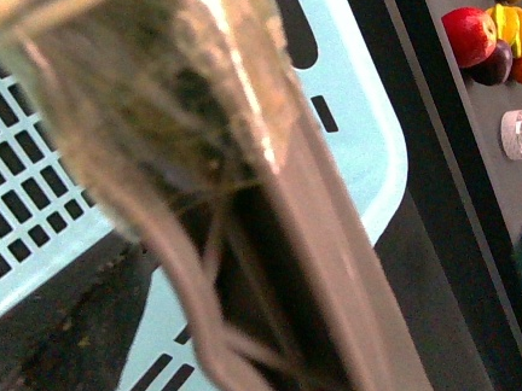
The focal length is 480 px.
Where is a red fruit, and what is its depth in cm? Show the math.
Location: (470, 28)
Edge pixels: (463, 8), (482, 60)
Size in pixels = sqrt((482 - 463)^2 + (60 - 8)^2) = 55 px
True size ≈ 9.0 cm
Distance from the camera = focal length * true size / size in pixels = 480 * 9.0 / 55 = 78.5 cm
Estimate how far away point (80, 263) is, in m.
0.081
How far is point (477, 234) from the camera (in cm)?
66.4
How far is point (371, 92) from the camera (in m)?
0.281
